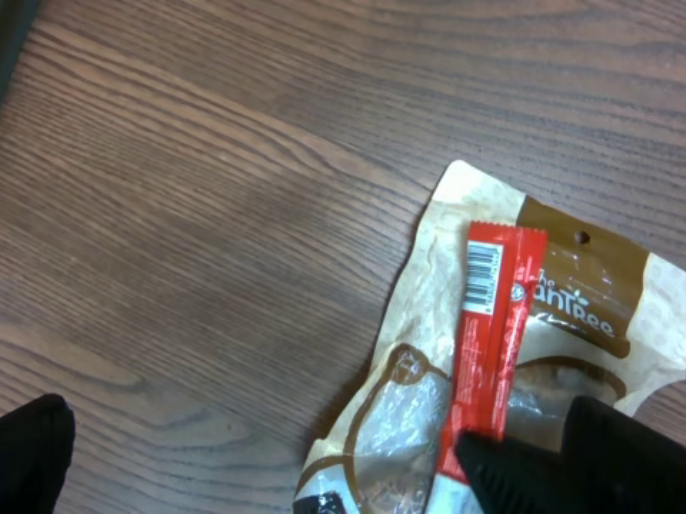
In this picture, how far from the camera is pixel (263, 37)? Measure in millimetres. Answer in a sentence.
The depth is 258 mm.
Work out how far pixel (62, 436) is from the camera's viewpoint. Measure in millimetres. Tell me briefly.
86 mm, roughly.
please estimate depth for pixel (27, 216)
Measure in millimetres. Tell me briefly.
Around 256 mm.
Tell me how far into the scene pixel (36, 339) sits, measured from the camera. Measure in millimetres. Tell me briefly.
256 mm or so.
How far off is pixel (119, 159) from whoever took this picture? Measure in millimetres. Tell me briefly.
Roughly 257 mm from the viewpoint.
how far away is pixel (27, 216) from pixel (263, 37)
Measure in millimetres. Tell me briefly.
Around 171 mm.
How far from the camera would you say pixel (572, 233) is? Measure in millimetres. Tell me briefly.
Close to 246 mm.
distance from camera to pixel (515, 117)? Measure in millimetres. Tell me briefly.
Looks like 259 mm.
